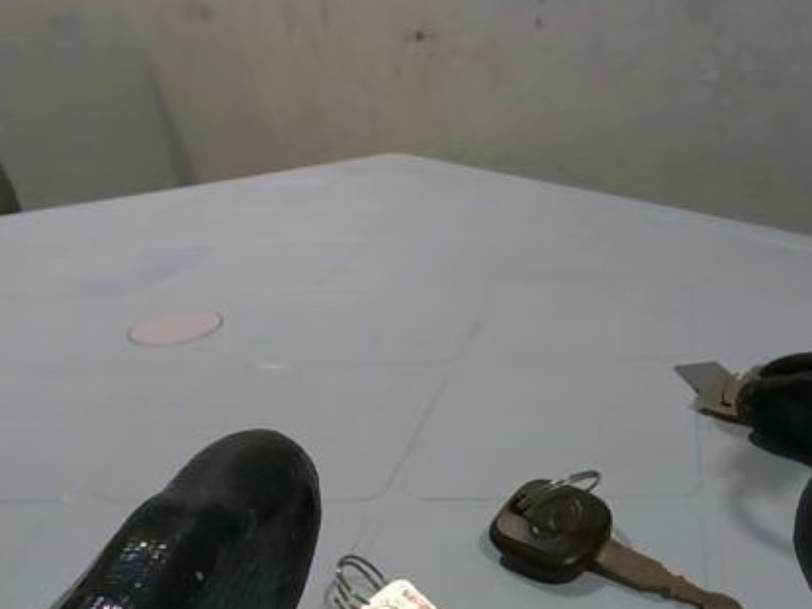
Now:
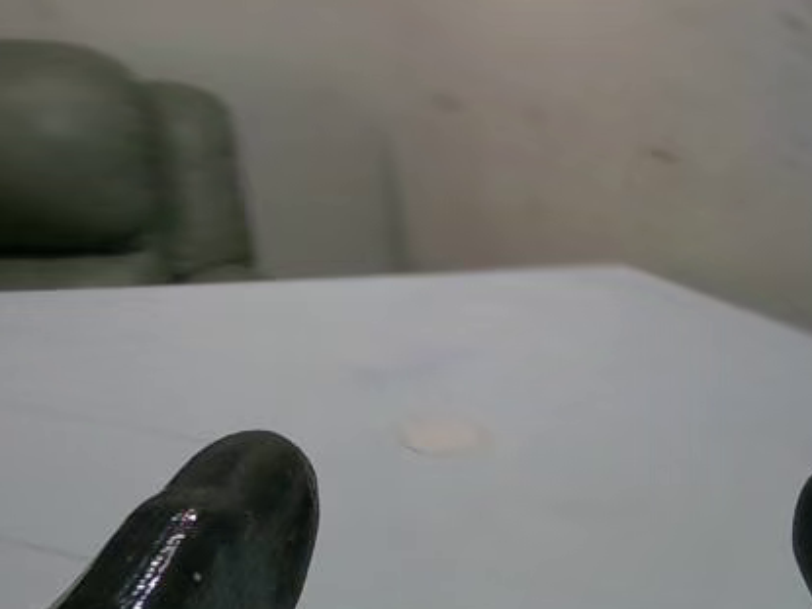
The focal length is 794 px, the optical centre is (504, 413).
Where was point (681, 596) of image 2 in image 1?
[401, 422]
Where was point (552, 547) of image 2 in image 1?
[279, 404]
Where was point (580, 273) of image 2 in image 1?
[350, 165]
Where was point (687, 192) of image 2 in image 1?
[449, 70]
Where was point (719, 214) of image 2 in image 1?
[482, 87]
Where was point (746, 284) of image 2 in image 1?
[520, 155]
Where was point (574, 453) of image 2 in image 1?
[315, 322]
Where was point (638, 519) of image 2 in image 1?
[371, 367]
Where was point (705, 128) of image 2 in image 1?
out of view
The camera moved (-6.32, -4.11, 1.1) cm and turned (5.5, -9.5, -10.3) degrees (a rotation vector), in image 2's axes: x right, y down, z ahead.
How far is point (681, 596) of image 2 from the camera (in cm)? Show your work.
Match in image 1: (401, 422)
Lens distortion: small
With the camera's turn undone = (401, 422) rotated by (-5.5, 9.5, 10.3) degrees = (526, 491)
Disparity in x = 526 − 681 = -155 px
Pixels from centre = 526 − 504 = 22 px
Depth = (focal length × move right − pixels from centre × move ahead) / disparity = (794 × (-6.32) − 22 × 1.1) / (-155) = (-5018.08 − 24.2) / (-155) = -5042.28 / (-155) = 32.5 cm
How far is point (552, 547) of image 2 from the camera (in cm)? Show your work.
Match in image 1: (279, 404)
Lens distortion: small
With the camera's turn undone = (279, 404) rotated by (-5.5, 9.5, 10.3) degrees = (414, 452)
Disparity in x = 414 − 552 = -138 px
Pixels from centre = 414 − 504 = -90 px
Depth = (focal length × move right − pixels from centre × move ahead) / disparity = (794 × (-6.32) − (-90) × 1.1) / (-138) = (-5018.08 − (-99)) / (-138) = -4919.08 / (-138) = 35.6 cm
